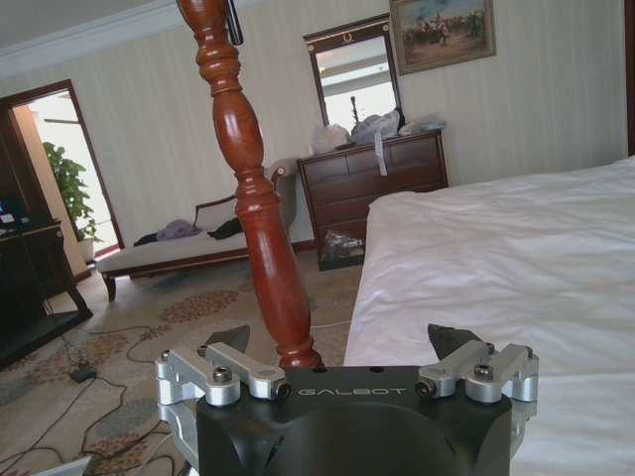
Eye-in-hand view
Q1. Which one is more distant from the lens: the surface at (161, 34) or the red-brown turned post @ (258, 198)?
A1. surface at (161, 34)

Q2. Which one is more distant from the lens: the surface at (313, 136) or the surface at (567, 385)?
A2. surface at (313, 136)

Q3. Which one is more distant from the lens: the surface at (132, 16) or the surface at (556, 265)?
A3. surface at (132, 16)

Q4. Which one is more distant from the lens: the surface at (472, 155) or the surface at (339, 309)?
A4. surface at (472, 155)

